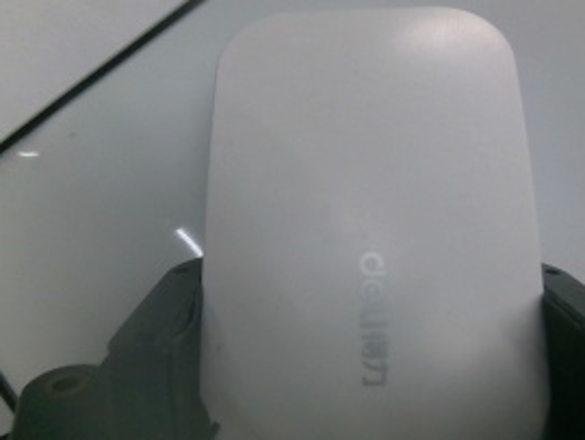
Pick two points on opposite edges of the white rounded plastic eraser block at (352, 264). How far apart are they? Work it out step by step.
True size ~ 6.1 cm
Edge pixels: (204, 264), (538, 264)
Apparent size = 538 - 204 = 334 px
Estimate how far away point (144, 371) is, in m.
0.068
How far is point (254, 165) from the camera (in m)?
0.089
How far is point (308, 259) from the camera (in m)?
0.082
